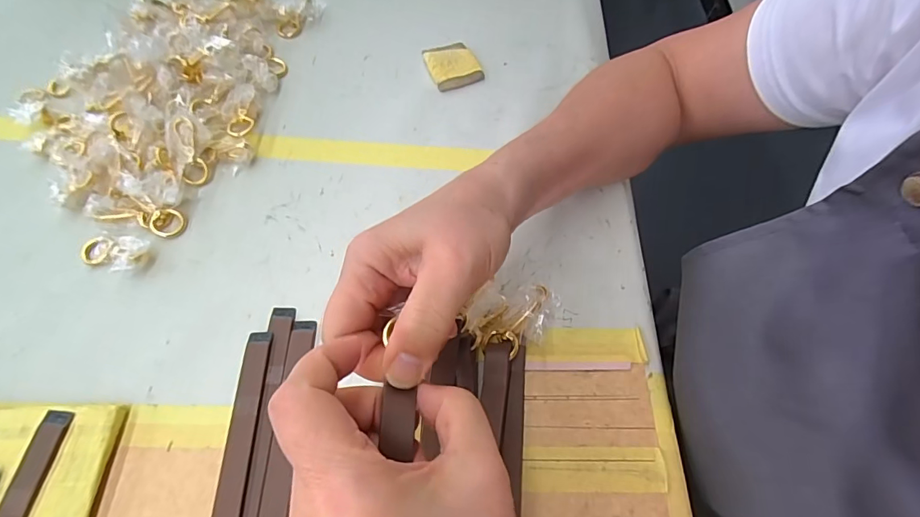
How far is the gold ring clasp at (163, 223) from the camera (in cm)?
33.1
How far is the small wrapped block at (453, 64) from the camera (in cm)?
42.4
